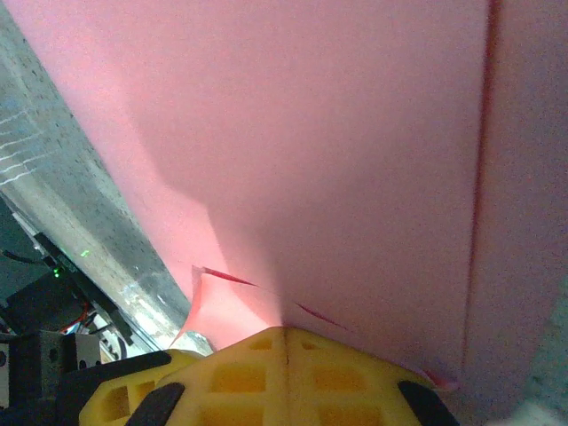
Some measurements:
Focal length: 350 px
Estimate depth: the surface at column 22, row 359.
Answer:
Approx. 14.4 centimeters.
Is the surface at column 434, row 365 at less than 3 centimeters from the camera? Answer yes or no.
Answer:
No.
How far is the surface at column 335, row 353 to the surface at column 164, row 393?
Answer:
Approx. 3.5 centimeters.
If I'm looking through this camera, how far away is the surface at column 158, row 348?
Answer:
Approx. 32.1 centimeters.
Using depth, how far is the surface at column 165, row 172 from the surface at column 22, row 359?
Answer:
Approx. 12.0 centimeters.
What is the distance between the camera and the surface at column 165, row 172?
Answer:
Approx. 8.8 centimeters.
the depth at the surface at column 164, row 393?
Answer:
Approx. 6.1 centimeters.
